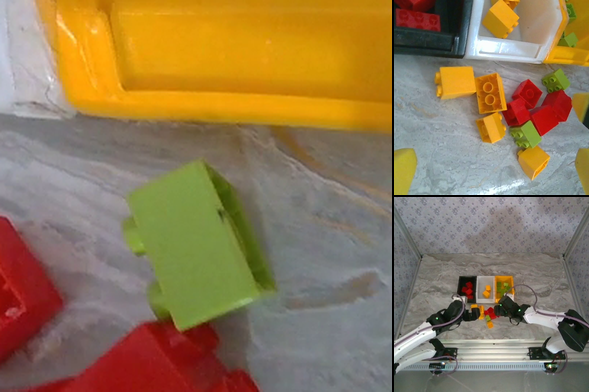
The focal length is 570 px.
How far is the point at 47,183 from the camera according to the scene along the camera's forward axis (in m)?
0.165

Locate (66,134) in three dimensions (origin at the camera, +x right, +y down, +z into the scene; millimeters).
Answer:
(-38, -18, 166)

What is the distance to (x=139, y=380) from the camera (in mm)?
117

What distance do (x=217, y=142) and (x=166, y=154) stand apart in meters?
0.015

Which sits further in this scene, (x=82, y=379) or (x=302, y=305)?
(x=302, y=305)

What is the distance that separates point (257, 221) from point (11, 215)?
7.2 centimetres

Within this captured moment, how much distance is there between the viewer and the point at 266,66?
0.371ft

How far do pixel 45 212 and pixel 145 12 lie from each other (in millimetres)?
73

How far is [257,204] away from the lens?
0.148 m

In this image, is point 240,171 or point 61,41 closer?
point 61,41

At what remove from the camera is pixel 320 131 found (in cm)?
14.7

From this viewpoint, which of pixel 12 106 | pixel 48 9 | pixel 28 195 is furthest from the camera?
pixel 28 195

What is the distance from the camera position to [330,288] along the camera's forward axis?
0.140 meters

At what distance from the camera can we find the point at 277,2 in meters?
0.107

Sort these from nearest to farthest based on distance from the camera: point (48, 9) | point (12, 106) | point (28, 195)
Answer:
1. point (48, 9)
2. point (12, 106)
3. point (28, 195)

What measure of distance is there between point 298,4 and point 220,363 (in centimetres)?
8.1

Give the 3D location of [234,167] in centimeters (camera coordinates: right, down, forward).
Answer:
(1.0, -0.7, 15.1)

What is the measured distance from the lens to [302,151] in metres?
0.147

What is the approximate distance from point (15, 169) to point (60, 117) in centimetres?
4.0

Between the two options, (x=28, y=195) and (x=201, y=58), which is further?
(x=28, y=195)

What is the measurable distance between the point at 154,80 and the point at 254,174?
42mm

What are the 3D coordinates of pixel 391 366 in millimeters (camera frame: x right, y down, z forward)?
(47, 41, 134)

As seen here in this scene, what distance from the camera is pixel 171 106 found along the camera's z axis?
0.404 feet
